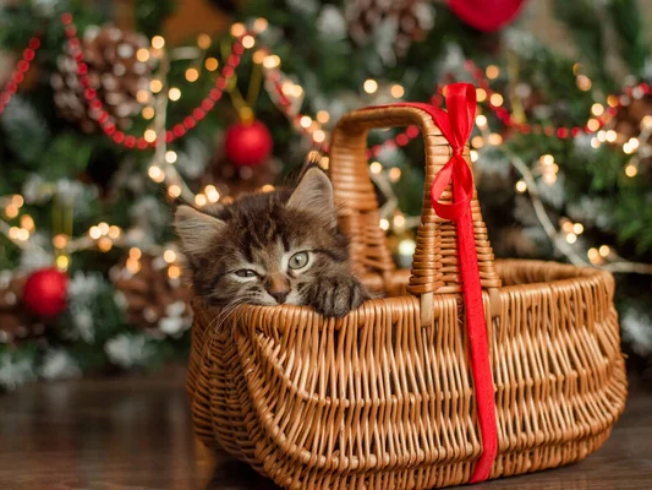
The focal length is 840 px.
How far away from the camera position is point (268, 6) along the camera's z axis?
2290 mm

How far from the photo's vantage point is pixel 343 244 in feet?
4.76

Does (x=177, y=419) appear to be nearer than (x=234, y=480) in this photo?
No

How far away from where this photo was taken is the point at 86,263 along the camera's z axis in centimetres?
235

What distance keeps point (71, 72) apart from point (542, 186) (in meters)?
1.20

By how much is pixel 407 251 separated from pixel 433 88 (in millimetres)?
489

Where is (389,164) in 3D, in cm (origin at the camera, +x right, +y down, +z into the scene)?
(17, -22, 229)

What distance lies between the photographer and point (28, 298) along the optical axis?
2075 millimetres

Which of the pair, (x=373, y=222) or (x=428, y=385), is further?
(x=373, y=222)

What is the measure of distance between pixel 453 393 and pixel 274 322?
0.30m

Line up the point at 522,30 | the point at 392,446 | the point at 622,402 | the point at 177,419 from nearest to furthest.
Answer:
1. the point at 392,446
2. the point at 622,402
3. the point at 177,419
4. the point at 522,30

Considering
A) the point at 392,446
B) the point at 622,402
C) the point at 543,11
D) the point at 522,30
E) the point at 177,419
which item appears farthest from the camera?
the point at 543,11

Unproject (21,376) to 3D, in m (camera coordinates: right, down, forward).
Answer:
(-0.80, 0.34, 2.20)

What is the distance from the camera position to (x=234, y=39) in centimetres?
222

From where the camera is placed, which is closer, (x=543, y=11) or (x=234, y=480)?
(x=234, y=480)

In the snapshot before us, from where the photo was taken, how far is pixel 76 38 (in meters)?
2.11

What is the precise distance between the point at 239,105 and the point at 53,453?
3.46 feet

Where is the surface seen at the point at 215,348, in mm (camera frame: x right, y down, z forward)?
(-172, 162, 1315)

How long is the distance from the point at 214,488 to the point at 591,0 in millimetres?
1628

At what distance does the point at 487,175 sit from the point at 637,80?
0.43 meters

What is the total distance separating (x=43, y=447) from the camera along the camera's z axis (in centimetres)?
166

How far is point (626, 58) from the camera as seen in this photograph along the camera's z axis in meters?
2.18

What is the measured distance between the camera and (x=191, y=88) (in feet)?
7.44
